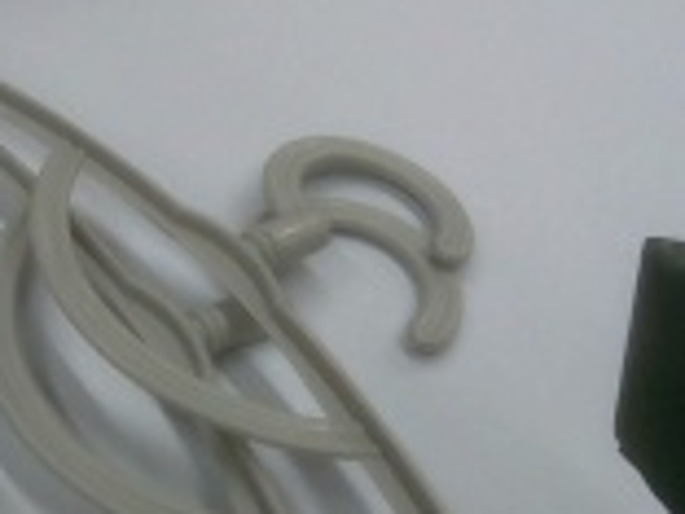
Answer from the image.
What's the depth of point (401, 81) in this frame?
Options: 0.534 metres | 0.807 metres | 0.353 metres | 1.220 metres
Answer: 0.353 metres
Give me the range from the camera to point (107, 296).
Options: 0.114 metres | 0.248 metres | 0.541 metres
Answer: 0.248 metres
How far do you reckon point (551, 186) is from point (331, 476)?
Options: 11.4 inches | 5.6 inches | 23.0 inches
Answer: 5.6 inches
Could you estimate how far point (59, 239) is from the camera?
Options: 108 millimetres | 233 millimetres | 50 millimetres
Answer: 233 millimetres
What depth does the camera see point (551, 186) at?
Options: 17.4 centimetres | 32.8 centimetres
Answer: 32.8 centimetres
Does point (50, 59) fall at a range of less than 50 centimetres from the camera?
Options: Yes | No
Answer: Yes
